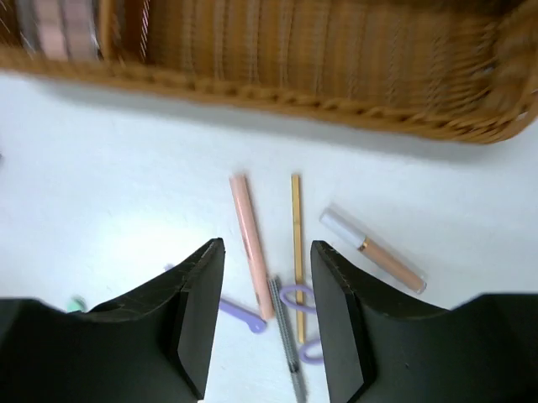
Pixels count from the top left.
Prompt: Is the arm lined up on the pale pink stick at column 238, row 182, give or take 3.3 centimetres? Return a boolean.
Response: false

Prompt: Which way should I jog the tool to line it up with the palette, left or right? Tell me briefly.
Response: Left, as far as I can tell.

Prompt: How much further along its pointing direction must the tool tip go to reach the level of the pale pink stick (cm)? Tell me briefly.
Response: About 10.9 centimetres, forward only.

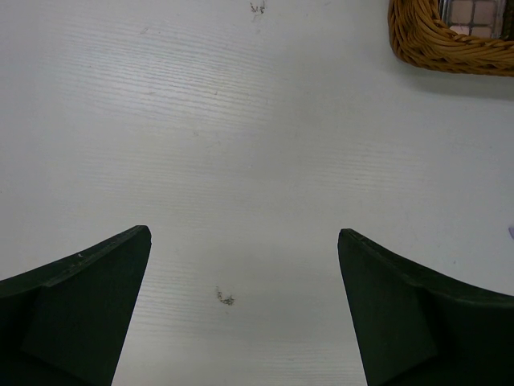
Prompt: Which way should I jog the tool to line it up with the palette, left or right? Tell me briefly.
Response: Right, as far as I can tell.

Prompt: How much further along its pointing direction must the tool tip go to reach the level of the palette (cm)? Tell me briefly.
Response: About 21.5 centimetres, forward only.

